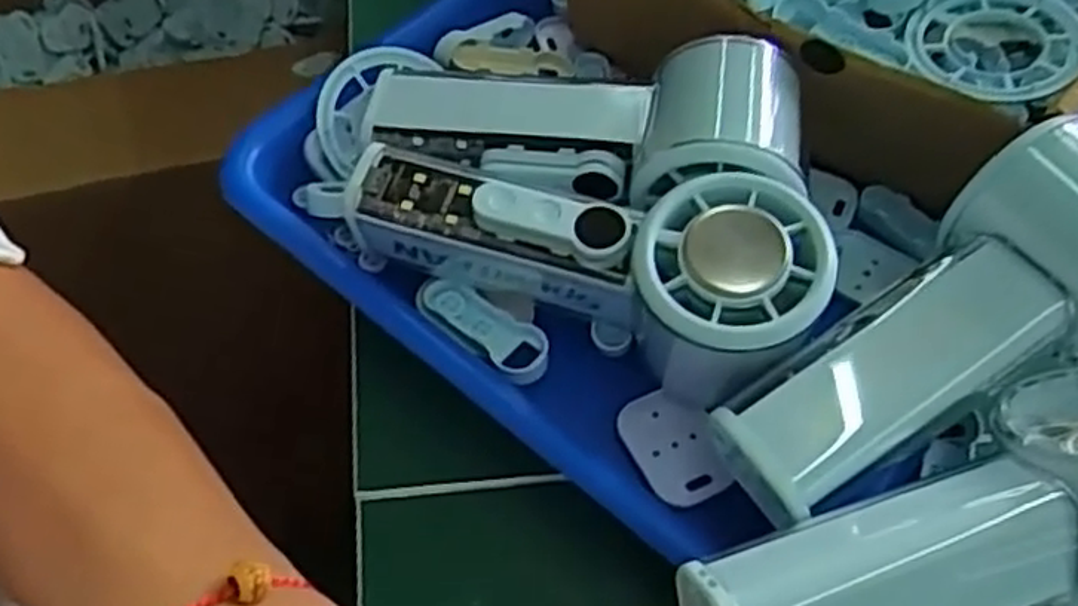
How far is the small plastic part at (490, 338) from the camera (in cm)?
33.6
